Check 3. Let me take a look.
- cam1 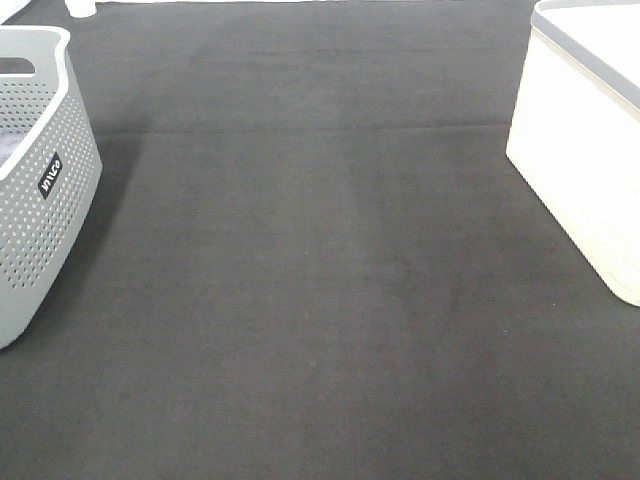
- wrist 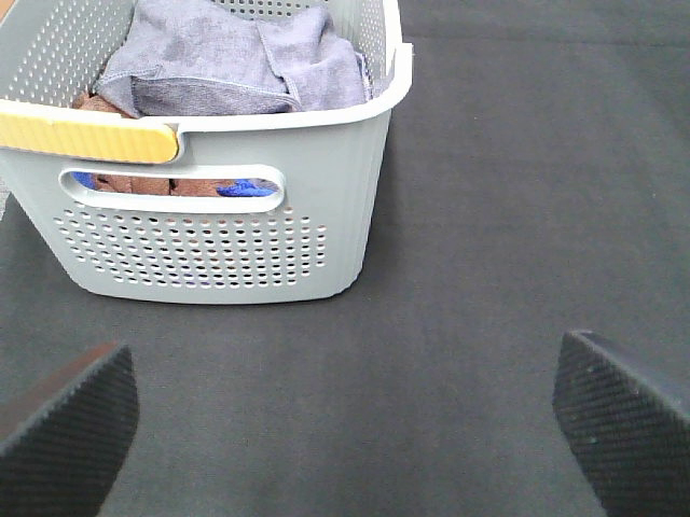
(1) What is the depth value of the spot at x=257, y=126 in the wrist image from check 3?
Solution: 25.8 centimeters.
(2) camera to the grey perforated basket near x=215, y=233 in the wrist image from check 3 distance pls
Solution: 33.2 centimeters.
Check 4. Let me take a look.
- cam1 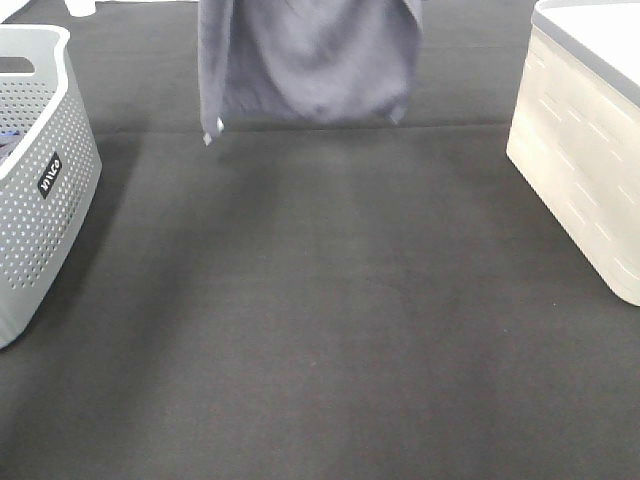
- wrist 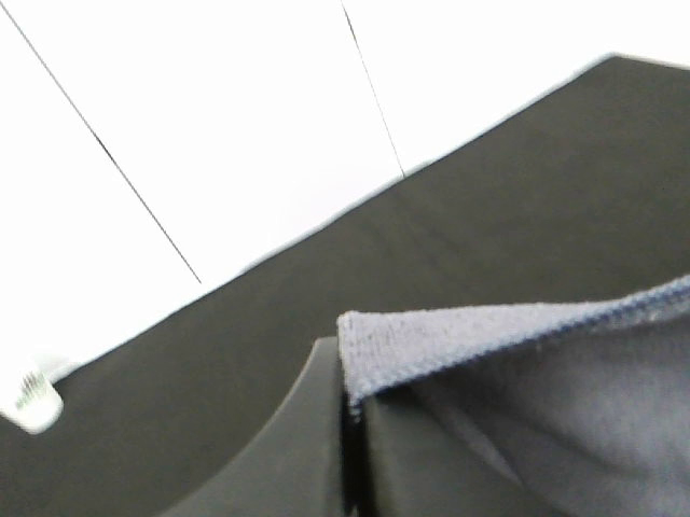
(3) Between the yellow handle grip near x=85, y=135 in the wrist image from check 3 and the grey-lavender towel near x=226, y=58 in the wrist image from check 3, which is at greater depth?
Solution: The grey-lavender towel.
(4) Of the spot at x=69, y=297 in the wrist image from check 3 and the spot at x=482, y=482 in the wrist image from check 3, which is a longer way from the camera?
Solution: The spot at x=69, y=297 in the wrist image from check 3.
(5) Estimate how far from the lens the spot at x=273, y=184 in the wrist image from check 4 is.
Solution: 70.6 centimeters.
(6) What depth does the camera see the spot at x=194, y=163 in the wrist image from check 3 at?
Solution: 28.1 centimeters.
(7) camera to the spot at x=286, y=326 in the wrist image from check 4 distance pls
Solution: 63.8 centimeters.
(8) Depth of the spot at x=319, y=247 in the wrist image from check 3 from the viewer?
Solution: 35.9 centimeters.
